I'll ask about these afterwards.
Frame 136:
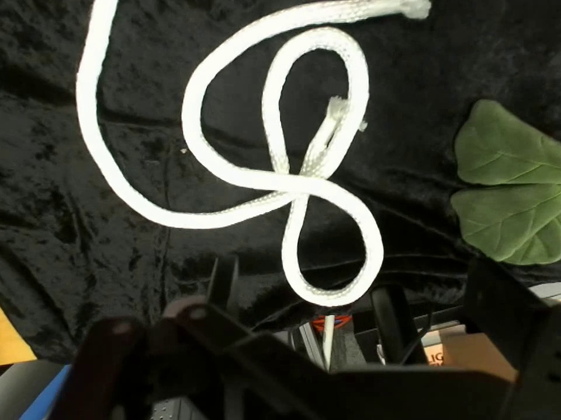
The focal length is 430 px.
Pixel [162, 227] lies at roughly 38.5 cm from the camera.
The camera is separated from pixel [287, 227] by 37.2 cm.
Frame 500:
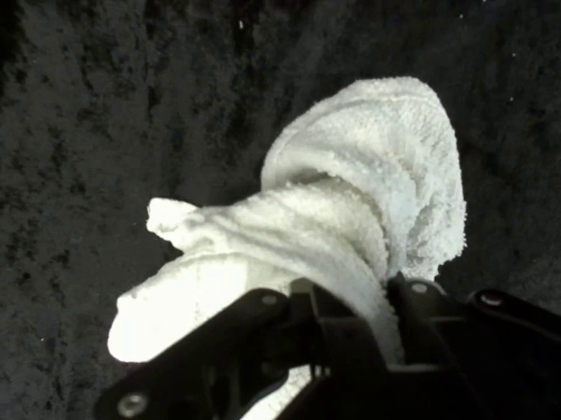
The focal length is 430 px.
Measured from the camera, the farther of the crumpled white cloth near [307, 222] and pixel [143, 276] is pixel [143, 276].
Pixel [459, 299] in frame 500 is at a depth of 20.8 cm.
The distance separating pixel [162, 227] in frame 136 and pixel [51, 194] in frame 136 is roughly 9.9 cm.
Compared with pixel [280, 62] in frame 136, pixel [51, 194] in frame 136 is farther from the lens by 5.7 cm.
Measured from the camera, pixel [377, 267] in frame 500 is 13.8 cm away.
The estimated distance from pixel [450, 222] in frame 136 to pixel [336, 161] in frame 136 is 11.5 cm.
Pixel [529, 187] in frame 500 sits 18.5 cm from the camera.
